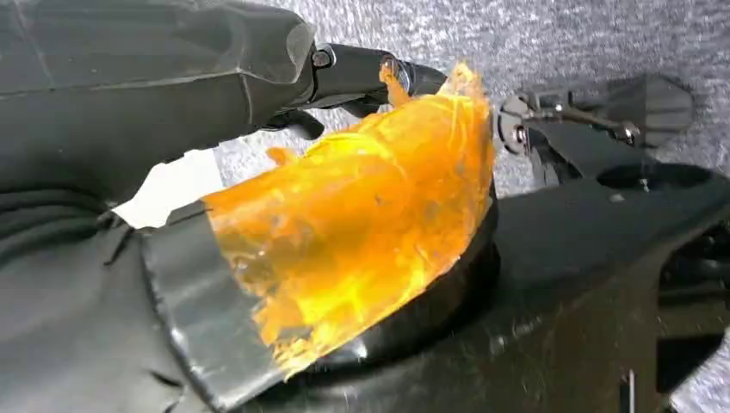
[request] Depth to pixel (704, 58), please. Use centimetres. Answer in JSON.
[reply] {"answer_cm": 41.7}
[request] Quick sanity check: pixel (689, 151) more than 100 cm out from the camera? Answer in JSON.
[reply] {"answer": false}
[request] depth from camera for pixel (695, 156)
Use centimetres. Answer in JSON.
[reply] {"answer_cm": 45.8}
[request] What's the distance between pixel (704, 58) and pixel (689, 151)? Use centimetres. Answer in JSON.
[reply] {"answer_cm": 11.0}
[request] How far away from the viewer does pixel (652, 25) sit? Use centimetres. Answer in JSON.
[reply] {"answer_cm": 43.3}
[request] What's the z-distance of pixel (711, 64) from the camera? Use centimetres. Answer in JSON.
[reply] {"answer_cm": 41.6}
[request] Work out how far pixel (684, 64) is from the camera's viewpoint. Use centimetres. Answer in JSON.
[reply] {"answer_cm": 42.9}
